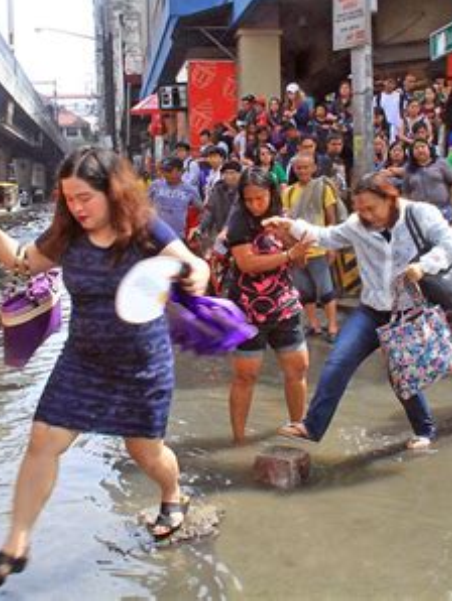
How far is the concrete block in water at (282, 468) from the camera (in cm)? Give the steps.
Edge pixels: (253, 467), (311, 467)
Real size ≈ 30.8 cm
Size in the image = 311 − 253 = 58 px
Focal length ≈ 930 px
Distance = focal length × real size ÷ size in the image = 930 × 30.8 ÷ 58 = 493.9 cm
